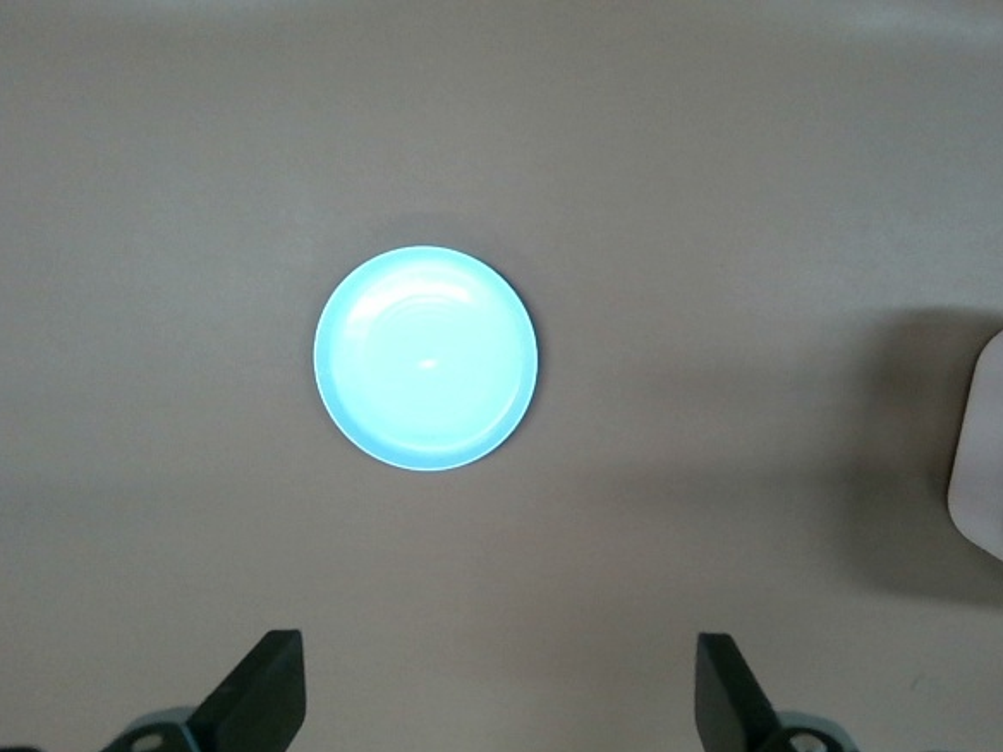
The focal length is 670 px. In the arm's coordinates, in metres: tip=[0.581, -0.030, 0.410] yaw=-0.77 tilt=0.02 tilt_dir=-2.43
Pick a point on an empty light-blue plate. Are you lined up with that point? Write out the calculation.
Empty light-blue plate: pixel (428, 357)
Going straight down, the gripper lands at: (530, 440)
Error right in the image: about -0.084 m
Error up in the image: about 0.074 m
Image right, in the arm's axes = (cos(yaw), sin(yaw)) = (cos(-0.77), sin(-0.77)) = (0.718, -0.696)
Image up, in the arm's axes = (-sin(yaw), cos(yaw)) = (0.696, 0.718)
Move = error right * image right + error up * image up = -0.084 * (0.718, -0.696) + 0.074 * (0.696, 0.718) = (-0.009, 0.112) m
Goal = tip + move = (0.581, -0.030) + (-0.009, 0.112) = (0.572, 0.082) m
Length of the move = sqrt((-0.009)^2 + 0.112^2) = 0.112 m
Lined up (within 0.02 m)? 0.112 >= 0.02, so no
